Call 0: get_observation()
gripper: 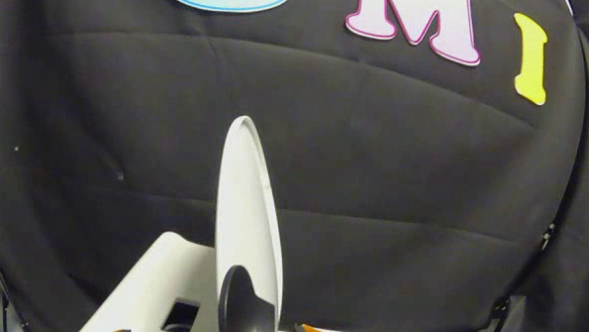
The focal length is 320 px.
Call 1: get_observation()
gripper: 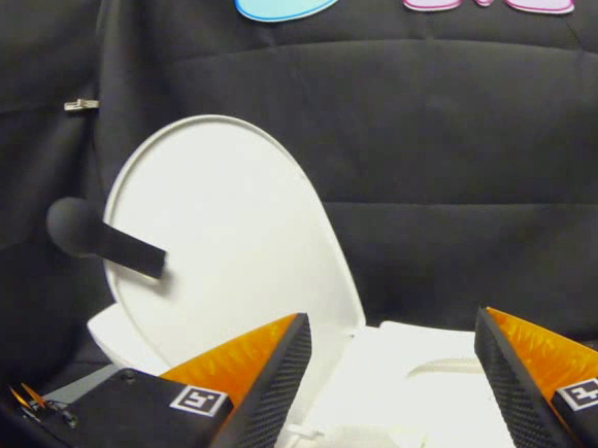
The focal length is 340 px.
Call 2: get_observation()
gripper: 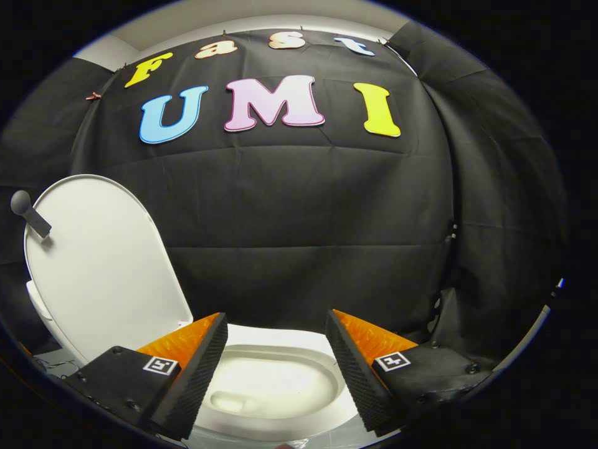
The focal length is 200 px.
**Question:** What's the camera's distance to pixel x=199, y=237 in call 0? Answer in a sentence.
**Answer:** From the look of it, pixel x=199, y=237 in call 0 is 70.9 cm from the camera.

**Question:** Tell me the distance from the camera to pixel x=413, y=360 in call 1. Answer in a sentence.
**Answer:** The camera is separated from pixel x=413, y=360 in call 1 by 46.2 cm.

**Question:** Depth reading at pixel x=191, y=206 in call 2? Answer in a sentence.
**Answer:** Measured from the camera, pixel x=191, y=206 in call 2 is 63.1 cm away.

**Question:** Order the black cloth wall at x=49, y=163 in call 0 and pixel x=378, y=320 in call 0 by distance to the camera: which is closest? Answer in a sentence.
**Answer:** Measured from the camera, the closer of the black cloth wall at x=49, y=163 in call 0 and pixel x=378, y=320 in call 0 is the black cloth wall at x=49, y=163 in call 0.

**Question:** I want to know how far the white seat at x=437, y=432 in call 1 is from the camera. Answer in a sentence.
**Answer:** The estimated depth of the white seat at x=437, y=432 in call 1 from the camera is 33.5 cm.

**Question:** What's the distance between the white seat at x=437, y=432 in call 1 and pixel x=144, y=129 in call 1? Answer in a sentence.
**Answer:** A straight line from the white seat at x=437, y=432 in call 1 to pixel x=144, y=129 in call 1 would be 102.0 cm long.

